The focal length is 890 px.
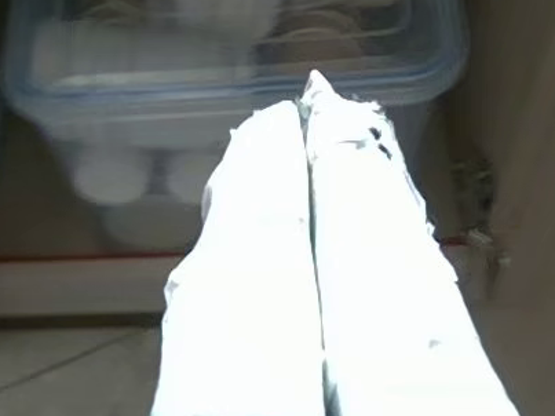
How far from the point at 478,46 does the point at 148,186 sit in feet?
0.852

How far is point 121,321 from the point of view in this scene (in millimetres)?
802

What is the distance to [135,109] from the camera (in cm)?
56.1

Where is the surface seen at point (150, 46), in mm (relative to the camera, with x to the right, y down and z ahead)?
(-85, -108, 585)

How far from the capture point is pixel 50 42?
58.6cm

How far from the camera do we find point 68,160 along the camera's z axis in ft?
2.086

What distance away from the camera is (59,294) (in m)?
0.741

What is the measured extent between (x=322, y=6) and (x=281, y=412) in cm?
60.7

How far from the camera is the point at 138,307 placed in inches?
29.69

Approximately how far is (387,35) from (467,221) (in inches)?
5.91

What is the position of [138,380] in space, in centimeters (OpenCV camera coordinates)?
(-12.3, 15.0, 77.7)

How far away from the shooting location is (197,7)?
2.017 feet

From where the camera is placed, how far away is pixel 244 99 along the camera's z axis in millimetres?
562

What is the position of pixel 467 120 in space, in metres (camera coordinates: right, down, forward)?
(0.138, -0.065, 0.659)

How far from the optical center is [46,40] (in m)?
0.586
